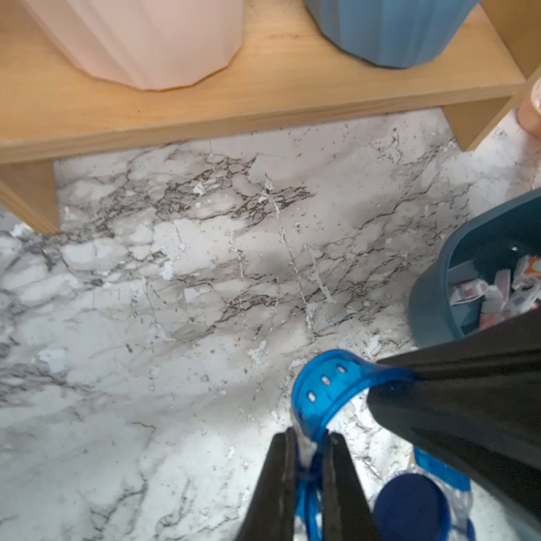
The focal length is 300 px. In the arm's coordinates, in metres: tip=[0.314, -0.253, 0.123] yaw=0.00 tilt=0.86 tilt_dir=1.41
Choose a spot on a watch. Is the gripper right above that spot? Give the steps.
Watch: at (327, 379)
Going straight down, the gripper lands at: (304, 447)
Offset right in the picture ≈ 0.006 m
Offset up in the picture ≈ 0.019 m
Picture right, in the arm's axes = (cos(yaw), sin(yaw)) = (cos(0.00), sin(0.00)) = (1.000, 0.000)
Picture up, in the arm's axes = (-sin(yaw), cos(yaw)) = (0.000, 1.000)
Move = offset right × picture right + offset up × picture up = 0.006 × (1.000, 0.000) + 0.019 × (0.000, 1.000) = (0.006, 0.019) m
Target = tip + move = (0.314, -0.253) + (0.006, 0.019) = (0.320, -0.234) m
Distance to move = √(0.006² + 0.019²) = 0.01992 m
Lined up (within 0.02 m)? 0.01992 < 0.02, so yes
